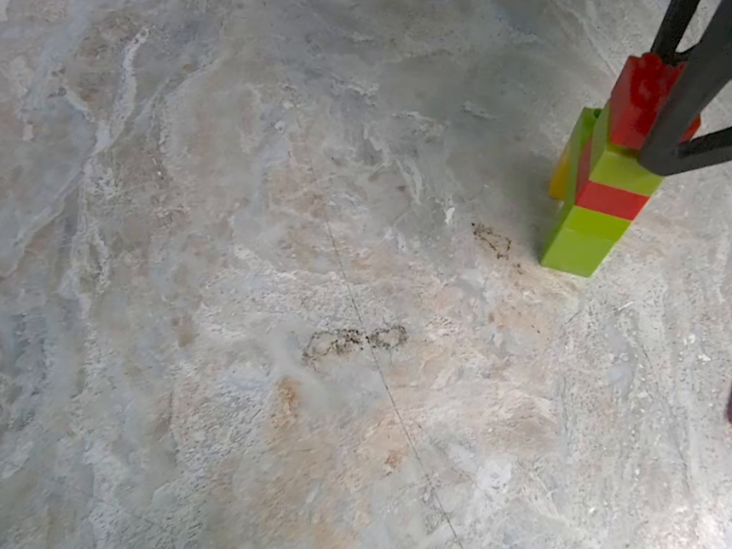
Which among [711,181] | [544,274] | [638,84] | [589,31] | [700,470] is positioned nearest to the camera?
[638,84]

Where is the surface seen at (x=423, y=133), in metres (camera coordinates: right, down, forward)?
(0.039, -0.083, 0.371)

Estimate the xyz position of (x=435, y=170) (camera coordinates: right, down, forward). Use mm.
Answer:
(45, -59, 359)

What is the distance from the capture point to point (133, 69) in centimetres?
38.7

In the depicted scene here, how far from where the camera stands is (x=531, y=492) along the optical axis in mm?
274

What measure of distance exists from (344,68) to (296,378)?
0.200m

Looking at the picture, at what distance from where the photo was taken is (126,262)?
32.7cm

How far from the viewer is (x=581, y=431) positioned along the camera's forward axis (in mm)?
287

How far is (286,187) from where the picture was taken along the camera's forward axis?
0.350 m

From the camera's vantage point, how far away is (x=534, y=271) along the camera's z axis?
1.077 ft

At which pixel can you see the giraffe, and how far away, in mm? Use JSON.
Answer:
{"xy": [599, 195], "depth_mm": 279}

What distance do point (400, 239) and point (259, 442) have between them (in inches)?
5.13

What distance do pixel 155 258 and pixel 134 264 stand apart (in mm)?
11

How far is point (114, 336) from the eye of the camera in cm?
30.9

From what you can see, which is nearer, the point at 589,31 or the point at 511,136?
the point at 511,136

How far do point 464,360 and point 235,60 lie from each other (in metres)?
0.233

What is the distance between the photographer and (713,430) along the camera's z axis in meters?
0.287

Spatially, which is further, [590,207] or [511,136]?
[511,136]
